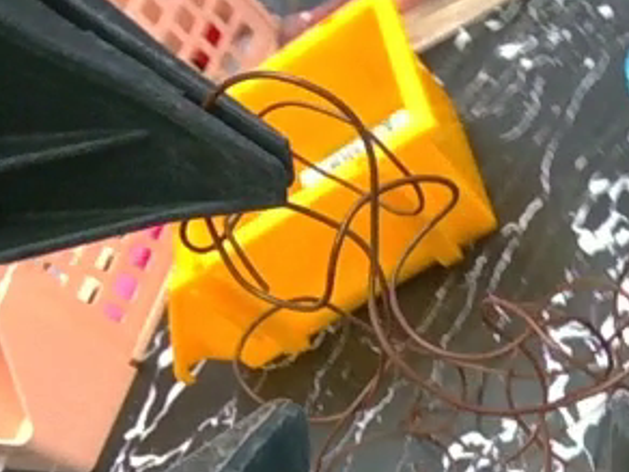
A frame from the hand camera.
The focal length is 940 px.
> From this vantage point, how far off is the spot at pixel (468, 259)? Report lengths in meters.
0.44
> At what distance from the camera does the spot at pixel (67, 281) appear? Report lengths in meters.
0.53
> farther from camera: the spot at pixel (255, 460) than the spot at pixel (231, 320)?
no
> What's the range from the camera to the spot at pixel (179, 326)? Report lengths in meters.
0.45
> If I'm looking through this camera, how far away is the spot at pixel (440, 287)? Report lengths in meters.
0.44
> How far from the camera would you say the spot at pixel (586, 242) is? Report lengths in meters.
0.40
